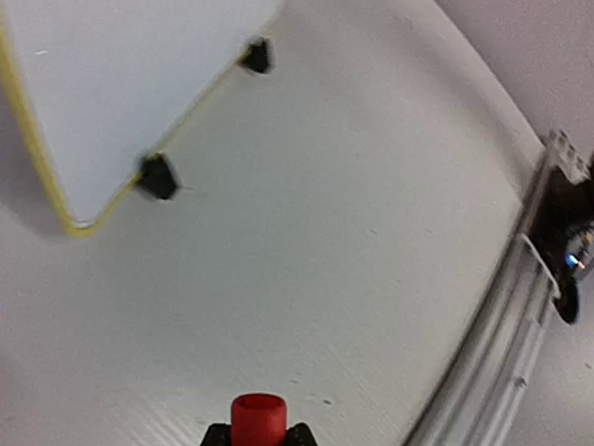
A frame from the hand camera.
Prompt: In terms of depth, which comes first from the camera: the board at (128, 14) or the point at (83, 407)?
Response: The board at (128, 14) sits closer.

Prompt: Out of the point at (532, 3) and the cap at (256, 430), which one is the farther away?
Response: The point at (532, 3) is further.

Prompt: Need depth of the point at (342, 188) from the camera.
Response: I'd say 15 inches.

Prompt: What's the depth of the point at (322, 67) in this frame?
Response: 17 inches from the camera.

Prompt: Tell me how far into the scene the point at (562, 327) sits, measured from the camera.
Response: Around 20 inches.

